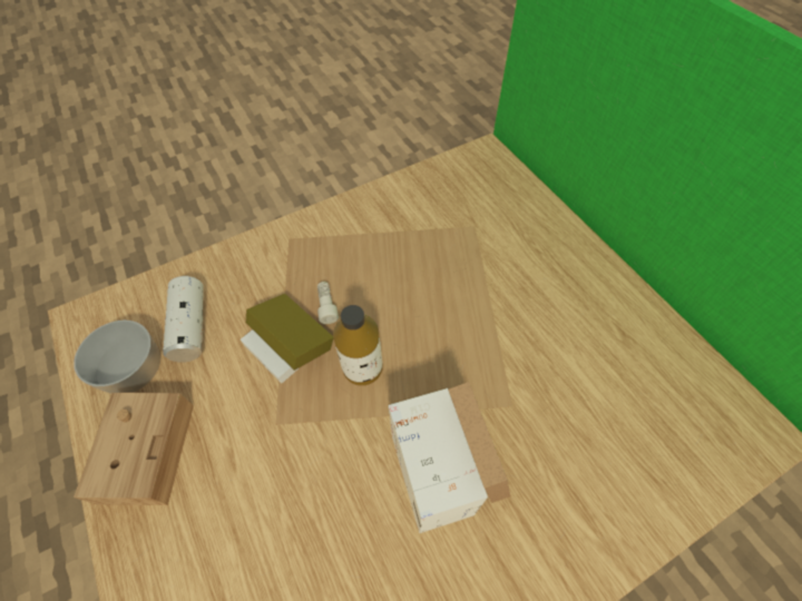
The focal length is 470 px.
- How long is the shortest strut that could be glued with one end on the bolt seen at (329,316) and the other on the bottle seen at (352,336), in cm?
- approx. 5.9 cm
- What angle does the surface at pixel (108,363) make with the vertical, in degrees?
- approx. 90 degrees
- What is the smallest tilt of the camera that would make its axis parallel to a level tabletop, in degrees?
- approx. 57 degrees
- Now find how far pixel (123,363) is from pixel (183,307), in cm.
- approx. 12.7 cm
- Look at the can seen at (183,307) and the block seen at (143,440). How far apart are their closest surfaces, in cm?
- approx. 6.5 cm
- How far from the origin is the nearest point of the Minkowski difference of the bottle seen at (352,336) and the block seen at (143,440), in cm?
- approx. 22.4 cm
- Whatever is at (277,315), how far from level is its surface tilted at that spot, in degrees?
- approx. 24 degrees
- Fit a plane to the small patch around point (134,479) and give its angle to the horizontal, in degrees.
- approx. 0 degrees
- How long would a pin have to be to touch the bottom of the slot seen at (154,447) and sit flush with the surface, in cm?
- approx. 0.9 cm
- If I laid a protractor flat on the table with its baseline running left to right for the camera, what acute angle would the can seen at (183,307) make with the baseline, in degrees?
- approx. 78 degrees
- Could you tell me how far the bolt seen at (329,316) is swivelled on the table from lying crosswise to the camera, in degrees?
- approx. 77 degrees
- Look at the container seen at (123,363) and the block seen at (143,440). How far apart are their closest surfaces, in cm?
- approx. 1.3 cm
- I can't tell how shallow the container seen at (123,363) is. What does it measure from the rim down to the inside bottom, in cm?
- approx. 4.3 cm
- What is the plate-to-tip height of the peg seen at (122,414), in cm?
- approx. 1.2 cm
